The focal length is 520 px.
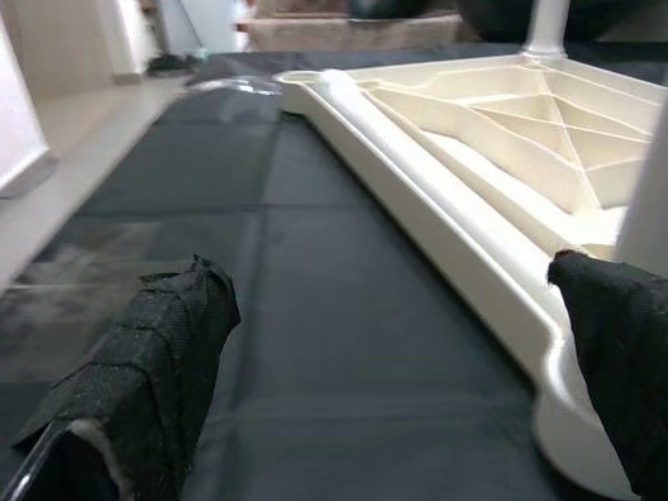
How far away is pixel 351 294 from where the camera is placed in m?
0.288

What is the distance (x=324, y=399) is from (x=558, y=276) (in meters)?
0.147

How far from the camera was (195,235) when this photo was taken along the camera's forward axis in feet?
1.151

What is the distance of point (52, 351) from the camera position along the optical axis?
25.8cm

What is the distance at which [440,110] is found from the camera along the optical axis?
0.483 meters

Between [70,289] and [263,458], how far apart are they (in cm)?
16.9

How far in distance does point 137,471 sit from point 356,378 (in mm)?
174

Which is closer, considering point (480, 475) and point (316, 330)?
point (480, 475)

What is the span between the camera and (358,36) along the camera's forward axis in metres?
1.175

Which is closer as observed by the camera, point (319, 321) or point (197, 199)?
point (319, 321)

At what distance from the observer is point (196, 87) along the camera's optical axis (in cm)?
67.0

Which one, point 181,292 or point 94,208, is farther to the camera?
point 94,208

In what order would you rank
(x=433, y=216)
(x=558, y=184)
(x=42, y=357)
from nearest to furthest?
(x=42, y=357), (x=433, y=216), (x=558, y=184)

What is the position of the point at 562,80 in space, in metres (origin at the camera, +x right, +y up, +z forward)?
(0.253, 0.188, 0.553)

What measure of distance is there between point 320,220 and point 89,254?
0.491ft

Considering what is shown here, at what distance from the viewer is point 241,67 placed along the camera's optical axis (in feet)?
2.520

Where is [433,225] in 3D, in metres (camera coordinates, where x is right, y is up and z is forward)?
(0.060, 0.015, 0.310)

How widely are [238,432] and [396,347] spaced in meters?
0.083

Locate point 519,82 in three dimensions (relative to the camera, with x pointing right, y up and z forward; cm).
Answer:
(21.3, 19.3, 57.7)

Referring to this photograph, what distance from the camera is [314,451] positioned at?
0.667 ft

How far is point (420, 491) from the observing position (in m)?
0.187

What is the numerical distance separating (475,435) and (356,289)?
0.363 feet

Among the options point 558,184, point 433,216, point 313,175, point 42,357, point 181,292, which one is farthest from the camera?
point 313,175
